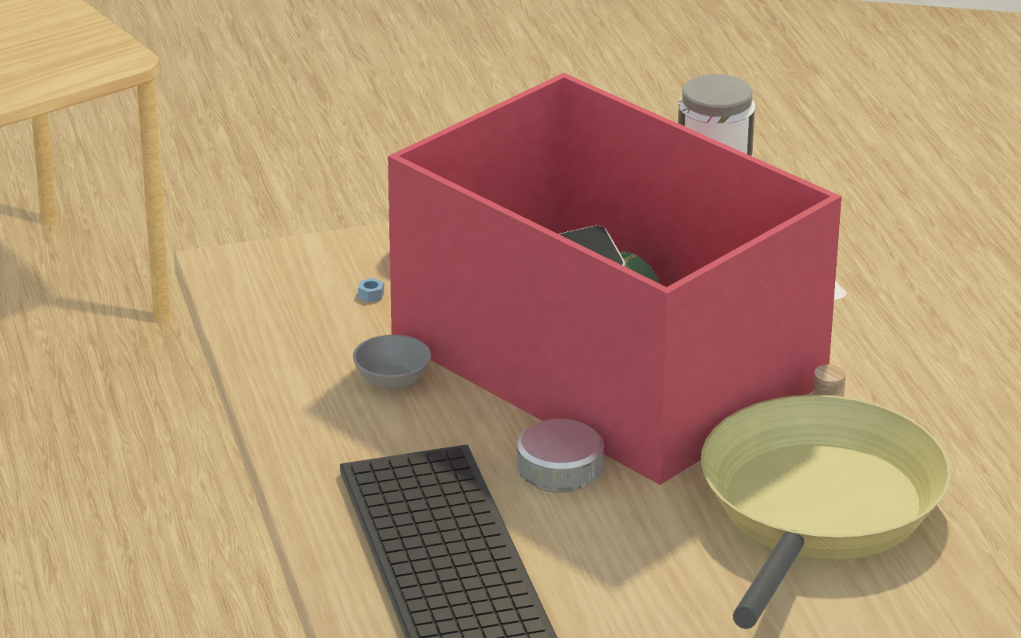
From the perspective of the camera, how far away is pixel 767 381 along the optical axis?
9.701 ft

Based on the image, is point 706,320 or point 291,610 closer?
point 706,320

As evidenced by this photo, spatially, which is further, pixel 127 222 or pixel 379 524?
pixel 127 222

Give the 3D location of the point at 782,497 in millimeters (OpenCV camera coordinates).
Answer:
(265, 173, 2861)

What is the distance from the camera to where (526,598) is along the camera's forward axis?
270.2 cm

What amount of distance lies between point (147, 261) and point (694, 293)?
7.180 ft

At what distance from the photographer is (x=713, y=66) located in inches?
214.61

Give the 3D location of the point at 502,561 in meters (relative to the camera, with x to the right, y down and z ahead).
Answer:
(-0.008, 0.226, 2.750)

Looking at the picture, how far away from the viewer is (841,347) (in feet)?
15.200

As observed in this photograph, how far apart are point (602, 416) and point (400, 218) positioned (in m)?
0.306

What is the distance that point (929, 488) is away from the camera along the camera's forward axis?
2848 mm

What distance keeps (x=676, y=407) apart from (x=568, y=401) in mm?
133

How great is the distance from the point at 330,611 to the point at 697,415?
1.401 ft

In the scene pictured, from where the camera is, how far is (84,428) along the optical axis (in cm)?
443.1

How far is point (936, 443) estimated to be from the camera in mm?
2869

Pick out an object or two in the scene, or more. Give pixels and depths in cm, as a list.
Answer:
- can (560, 455): 286.5 cm
- keyboard (443, 547): 276.8 cm

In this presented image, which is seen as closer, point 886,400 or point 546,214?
point 546,214

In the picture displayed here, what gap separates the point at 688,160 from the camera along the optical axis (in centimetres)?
305.3
